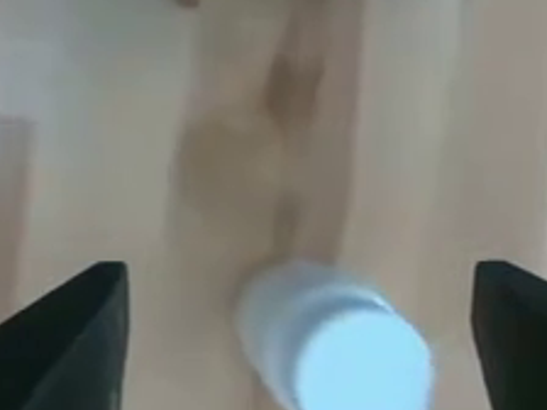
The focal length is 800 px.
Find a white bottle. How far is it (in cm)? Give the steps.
Pixel: (338, 352)
Edges: (286, 406), (383, 300)
Span in the image = √((383 − 286)² + (406 − 300)²) = 144 px
True span ≈ 3.6 cm
Depth = focal length × true span ÷ span in the image = 800 × 3.6 ÷ 144 = 20.0 cm
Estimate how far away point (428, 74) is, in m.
0.270
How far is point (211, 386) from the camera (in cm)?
25.9
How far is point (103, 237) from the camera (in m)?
0.253
